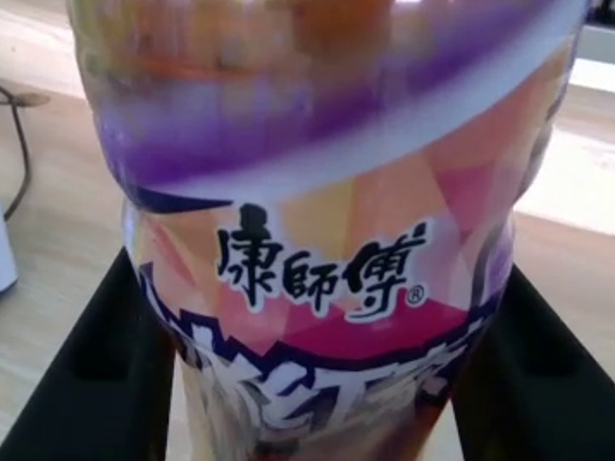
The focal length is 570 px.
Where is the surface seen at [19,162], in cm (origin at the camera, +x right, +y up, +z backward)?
(-28.0, 6.6, -52.8)

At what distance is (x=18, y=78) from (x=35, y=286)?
43.5cm

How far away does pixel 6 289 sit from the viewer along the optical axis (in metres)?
0.379

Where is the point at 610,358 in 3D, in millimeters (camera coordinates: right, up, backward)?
(210, -89, -409)

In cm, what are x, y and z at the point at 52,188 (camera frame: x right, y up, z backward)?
(-23.2, 3.8, -49.7)

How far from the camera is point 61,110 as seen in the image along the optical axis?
0.637 meters

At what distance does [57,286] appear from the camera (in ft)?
1.278

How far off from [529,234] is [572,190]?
0.198 ft

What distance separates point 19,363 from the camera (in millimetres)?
327

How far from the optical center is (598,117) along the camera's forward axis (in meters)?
0.505

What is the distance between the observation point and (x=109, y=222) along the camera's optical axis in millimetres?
465

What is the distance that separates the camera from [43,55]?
2.227ft

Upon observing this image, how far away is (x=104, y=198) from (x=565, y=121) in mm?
415

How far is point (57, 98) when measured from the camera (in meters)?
0.665

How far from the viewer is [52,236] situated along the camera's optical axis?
1.435 feet
